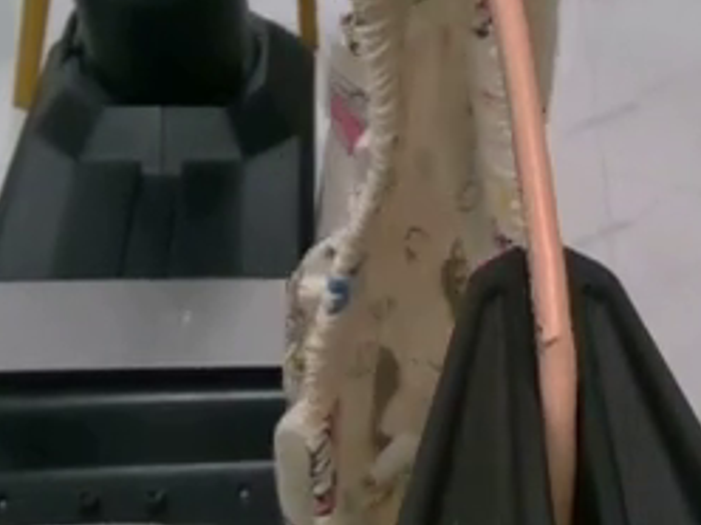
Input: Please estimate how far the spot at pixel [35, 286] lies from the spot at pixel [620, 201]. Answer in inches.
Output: About 55.2 inches.
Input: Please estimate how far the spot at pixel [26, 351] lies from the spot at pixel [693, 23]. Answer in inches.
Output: About 82.6 inches.
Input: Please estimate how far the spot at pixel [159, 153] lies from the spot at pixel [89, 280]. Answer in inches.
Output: About 3.4 inches.
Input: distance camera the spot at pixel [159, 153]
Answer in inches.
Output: Somewhere near 19.0 inches.
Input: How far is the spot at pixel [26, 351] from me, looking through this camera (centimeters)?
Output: About 40.1 centimeters from the camera.
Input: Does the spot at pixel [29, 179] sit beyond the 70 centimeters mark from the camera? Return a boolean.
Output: False
